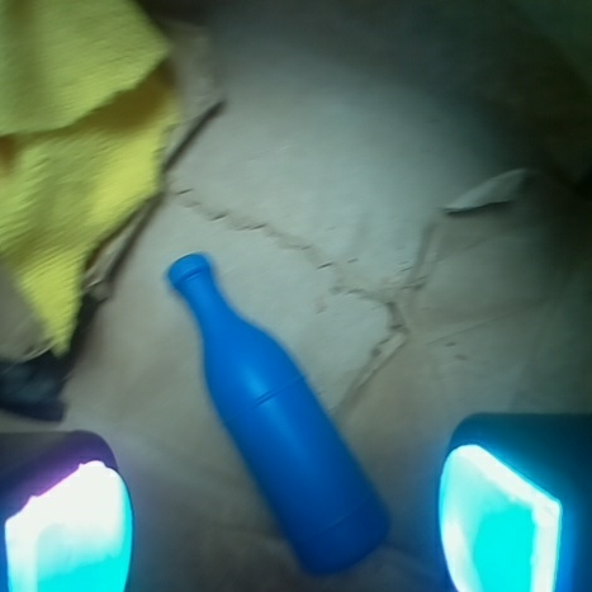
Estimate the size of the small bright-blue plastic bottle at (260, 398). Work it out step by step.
True span ~ 11.4 cm
Edge pixels: (177, 260), (358, 561)
Span in the image = sqrt((358 - 177)**2 + (561 - 260)**2) = 351 px
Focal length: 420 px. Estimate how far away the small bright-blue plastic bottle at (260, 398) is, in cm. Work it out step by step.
Distance = focal length * true span / span in the image = 420 * 11.4 / 351 = 13.6 cm
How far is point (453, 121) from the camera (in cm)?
14.3
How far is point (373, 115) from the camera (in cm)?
14.7
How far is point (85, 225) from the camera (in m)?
0.14
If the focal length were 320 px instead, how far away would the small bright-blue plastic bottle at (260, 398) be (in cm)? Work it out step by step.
Distance = focal length * true span / span in the image = 320 * 11.4 / 351 = 10.4 cm
